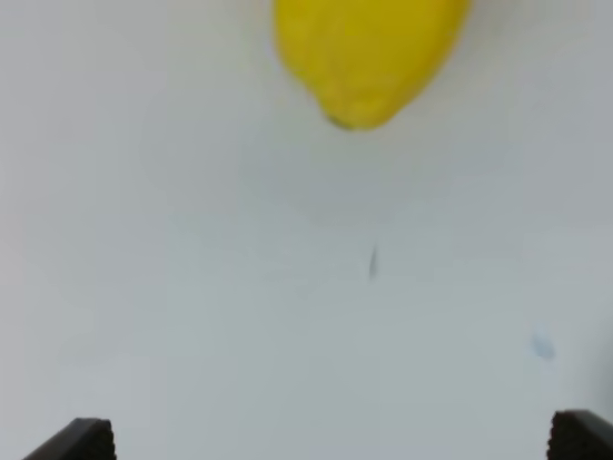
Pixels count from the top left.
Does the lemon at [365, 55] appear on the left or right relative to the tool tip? right
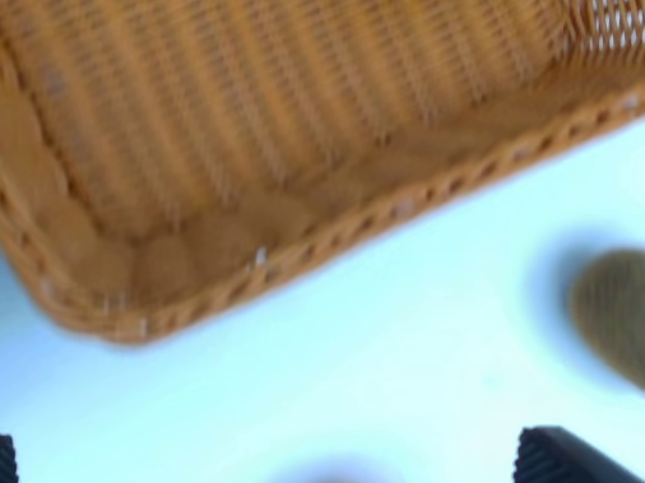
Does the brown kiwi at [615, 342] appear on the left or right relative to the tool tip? right
